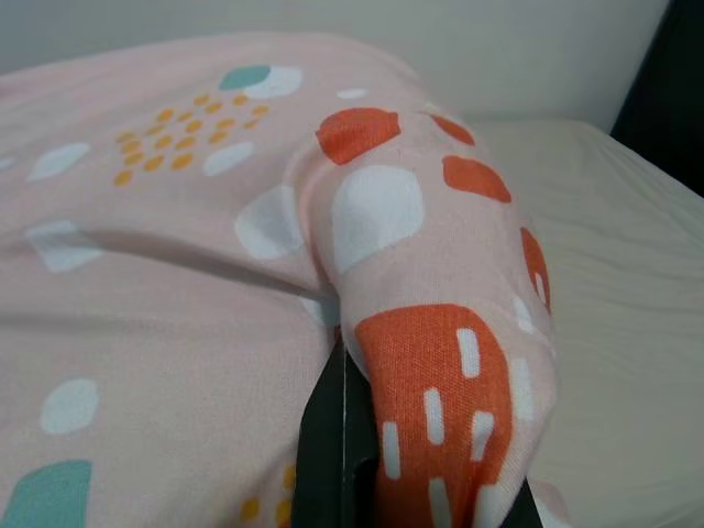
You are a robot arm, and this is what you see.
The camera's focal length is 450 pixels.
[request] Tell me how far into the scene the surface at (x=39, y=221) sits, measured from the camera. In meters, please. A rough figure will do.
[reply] around 0.14 meters
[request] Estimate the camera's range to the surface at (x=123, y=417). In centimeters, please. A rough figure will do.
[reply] around 10 centimeters
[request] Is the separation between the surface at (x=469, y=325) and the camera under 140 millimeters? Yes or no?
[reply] yes
